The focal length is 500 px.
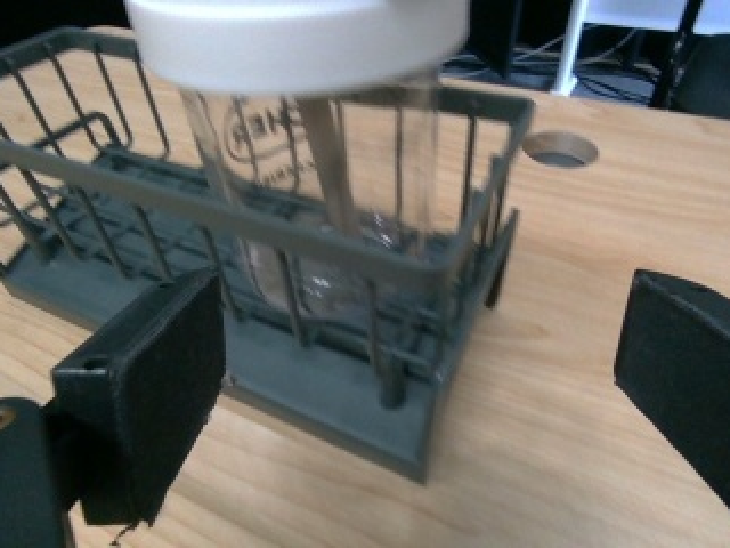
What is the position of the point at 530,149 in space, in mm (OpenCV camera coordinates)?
(119, -90, 356)

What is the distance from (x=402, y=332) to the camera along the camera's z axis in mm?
173

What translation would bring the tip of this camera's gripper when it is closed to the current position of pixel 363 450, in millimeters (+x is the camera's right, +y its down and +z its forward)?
(-11, 56, 67)

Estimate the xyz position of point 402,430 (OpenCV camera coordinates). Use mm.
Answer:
(13, 55, 174)

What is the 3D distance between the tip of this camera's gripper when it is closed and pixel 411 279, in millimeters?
7

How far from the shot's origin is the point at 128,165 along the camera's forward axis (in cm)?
26.8

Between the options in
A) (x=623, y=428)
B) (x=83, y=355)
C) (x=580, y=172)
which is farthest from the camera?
(x=580, y=172)

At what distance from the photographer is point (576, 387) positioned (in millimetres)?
201

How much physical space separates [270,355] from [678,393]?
5.87 inches

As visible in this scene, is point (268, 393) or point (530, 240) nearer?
point (268, 393)

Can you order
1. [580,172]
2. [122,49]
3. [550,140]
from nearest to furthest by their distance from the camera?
[122,49], [580,172], [550,140]

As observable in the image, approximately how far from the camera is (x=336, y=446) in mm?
188

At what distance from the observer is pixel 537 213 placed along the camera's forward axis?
28.4 centimetres

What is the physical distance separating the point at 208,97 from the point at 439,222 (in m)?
0.184

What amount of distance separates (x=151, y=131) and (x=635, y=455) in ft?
1.227

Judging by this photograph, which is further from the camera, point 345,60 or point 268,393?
point 268,393

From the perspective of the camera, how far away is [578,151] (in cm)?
34.8

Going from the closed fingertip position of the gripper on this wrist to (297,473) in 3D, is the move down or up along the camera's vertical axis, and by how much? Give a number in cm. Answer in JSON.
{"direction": "down", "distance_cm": 6.5}

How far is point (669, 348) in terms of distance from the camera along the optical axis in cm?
7.9

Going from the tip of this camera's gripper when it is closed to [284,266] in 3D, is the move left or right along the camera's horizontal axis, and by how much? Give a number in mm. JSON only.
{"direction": "left", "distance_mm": 34}

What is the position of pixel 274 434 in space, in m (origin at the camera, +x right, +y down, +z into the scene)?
(-0.035, 0.063, 0.193)

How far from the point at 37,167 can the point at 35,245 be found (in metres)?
0.097

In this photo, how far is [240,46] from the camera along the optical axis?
97 millimetres

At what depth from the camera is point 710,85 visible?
2.754ft

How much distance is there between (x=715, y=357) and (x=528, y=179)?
0.256 meters

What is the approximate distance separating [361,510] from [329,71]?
0.464ft

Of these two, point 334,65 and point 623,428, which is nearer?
point 334,65
